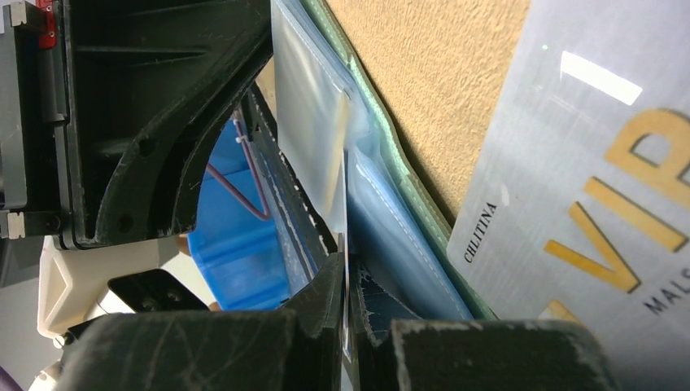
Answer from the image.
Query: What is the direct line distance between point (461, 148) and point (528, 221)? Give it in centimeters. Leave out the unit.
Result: 2
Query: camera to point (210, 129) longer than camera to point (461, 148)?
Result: yep
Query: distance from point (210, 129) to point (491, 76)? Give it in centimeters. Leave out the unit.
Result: 14
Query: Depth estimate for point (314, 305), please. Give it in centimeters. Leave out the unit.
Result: 9
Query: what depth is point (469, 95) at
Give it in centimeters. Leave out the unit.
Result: 7
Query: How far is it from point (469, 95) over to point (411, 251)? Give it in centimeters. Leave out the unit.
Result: 5
